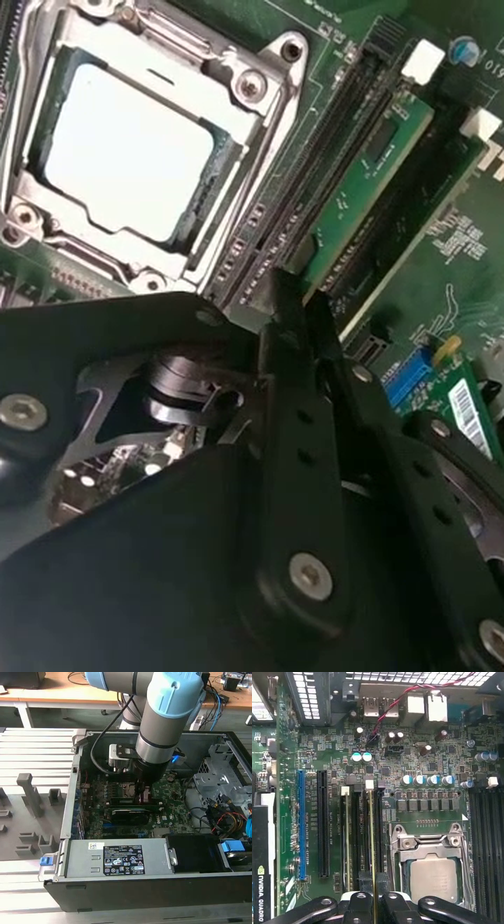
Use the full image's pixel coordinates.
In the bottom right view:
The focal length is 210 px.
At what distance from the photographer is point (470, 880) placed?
0.20 metres

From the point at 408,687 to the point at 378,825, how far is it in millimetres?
116

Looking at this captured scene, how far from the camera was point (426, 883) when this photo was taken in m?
0.19

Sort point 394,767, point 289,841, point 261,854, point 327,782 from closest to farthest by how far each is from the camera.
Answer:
point 261,854 → point 289,841 → point 327,782 → point 394,767

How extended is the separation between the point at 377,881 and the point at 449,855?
87 millimetres

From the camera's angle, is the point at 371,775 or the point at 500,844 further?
the point at 500,844

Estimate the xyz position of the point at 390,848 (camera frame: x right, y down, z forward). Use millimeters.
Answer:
(10, 44, 189)

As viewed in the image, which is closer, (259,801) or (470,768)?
(259,801)

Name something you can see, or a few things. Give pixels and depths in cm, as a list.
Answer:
- CPU socket (430,864): 19.2 cm
- motherboard (313,749): 18.6 cm

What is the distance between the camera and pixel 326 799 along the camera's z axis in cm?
17.9

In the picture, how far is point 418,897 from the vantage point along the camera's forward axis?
18.7cm

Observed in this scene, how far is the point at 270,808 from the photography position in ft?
0.36

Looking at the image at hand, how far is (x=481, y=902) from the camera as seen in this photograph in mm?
203

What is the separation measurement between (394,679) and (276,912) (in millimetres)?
175

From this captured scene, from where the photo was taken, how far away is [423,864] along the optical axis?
19.1cm

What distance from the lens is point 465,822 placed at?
0.21 metres

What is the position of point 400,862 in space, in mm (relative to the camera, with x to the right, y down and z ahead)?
(19, 57, 188)

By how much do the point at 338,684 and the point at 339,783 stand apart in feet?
0.26
